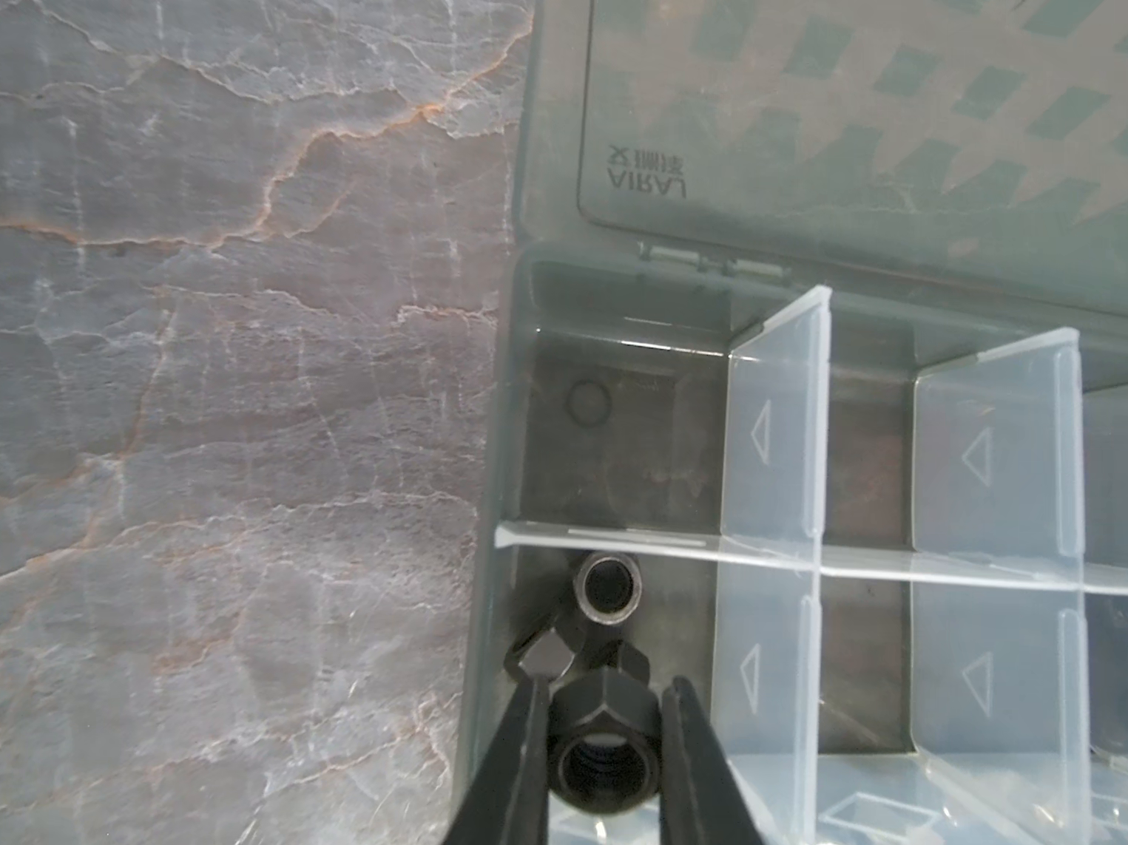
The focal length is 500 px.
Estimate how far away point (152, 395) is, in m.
0.15
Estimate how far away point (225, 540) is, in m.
0.14
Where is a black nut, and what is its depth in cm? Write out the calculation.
Pixel: (605, 718)
Edges: (548, 738), (659, 740)
Span in the image = √((659 - 548)² + (740 - 738)²) = 111 px
Physical span ≈ 1.8 cm
Depth = focal length × physical span / span in the image = 500 × 1.8 / 111 = 8.1 cm
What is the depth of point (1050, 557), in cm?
12.9
